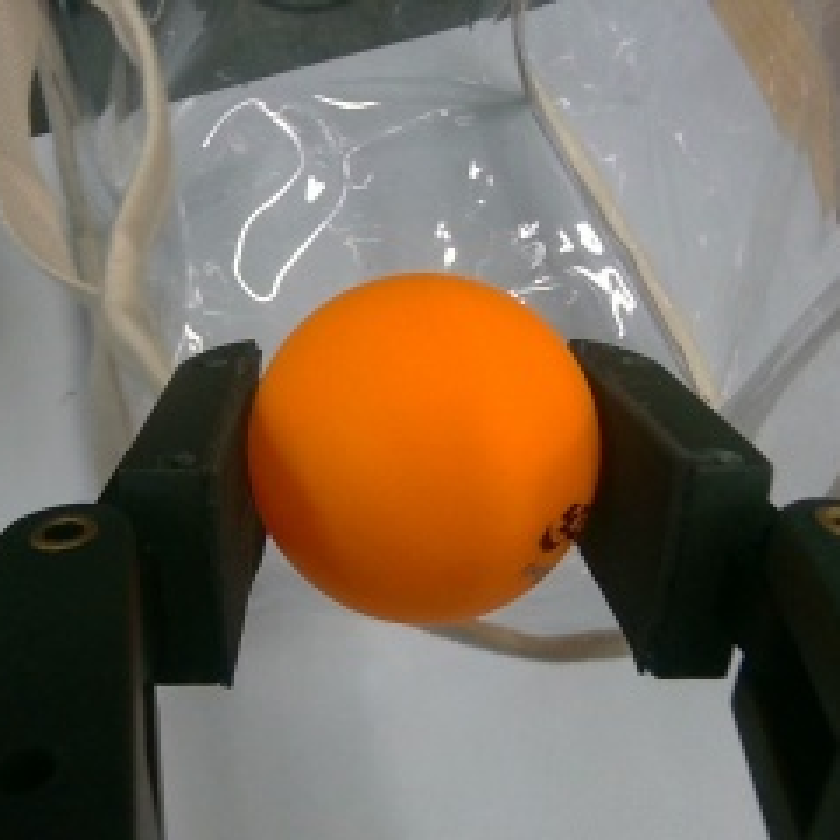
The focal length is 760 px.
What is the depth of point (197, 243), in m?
0.371
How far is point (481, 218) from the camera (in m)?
0.361
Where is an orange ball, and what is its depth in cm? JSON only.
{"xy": [425, 418], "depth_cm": 8.4}
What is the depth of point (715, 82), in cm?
37.5
